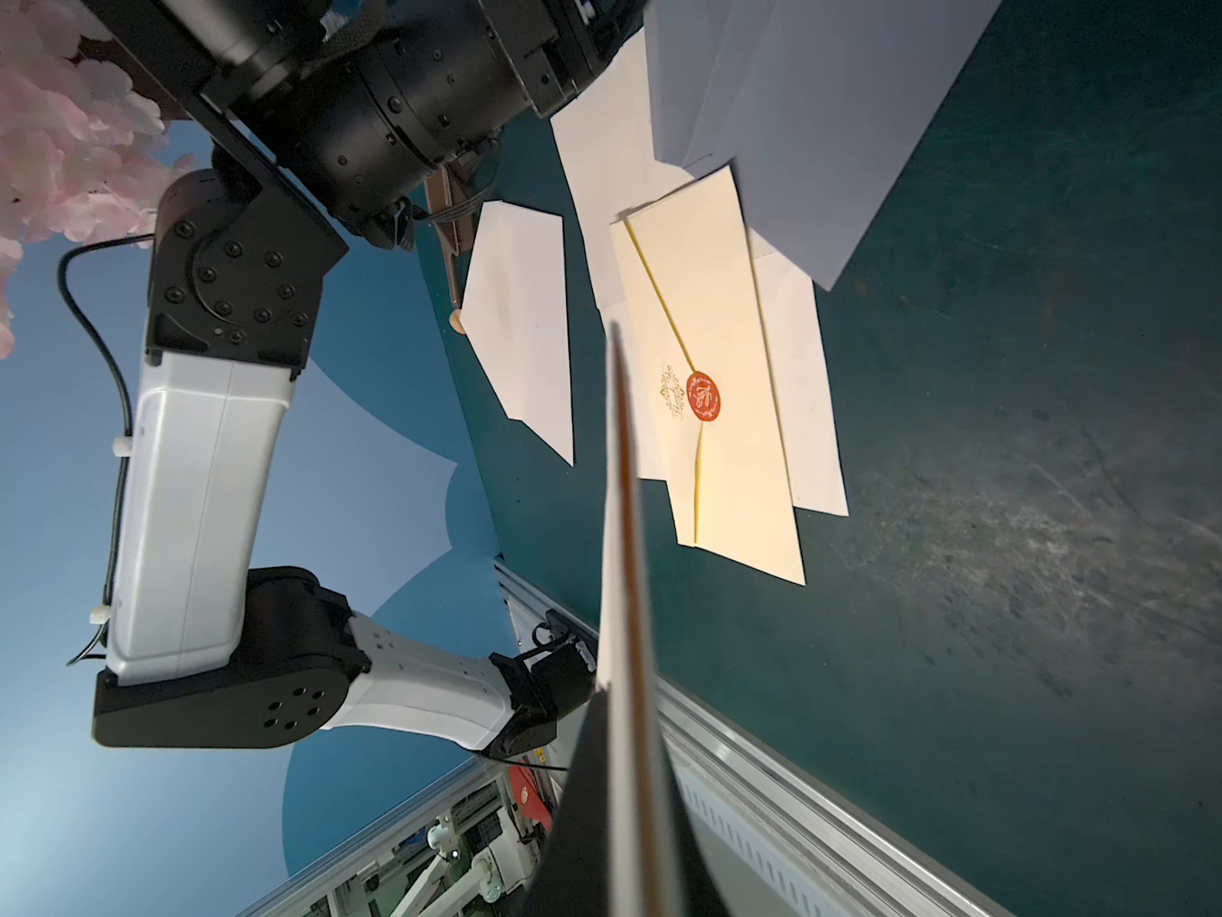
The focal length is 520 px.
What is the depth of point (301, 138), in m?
0.214
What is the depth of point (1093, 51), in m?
0.149
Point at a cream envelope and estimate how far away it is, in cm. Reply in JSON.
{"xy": [703, 376], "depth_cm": 31.7}
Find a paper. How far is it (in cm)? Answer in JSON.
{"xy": [513, 315], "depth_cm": 52.3}
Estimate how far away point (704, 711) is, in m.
0.431
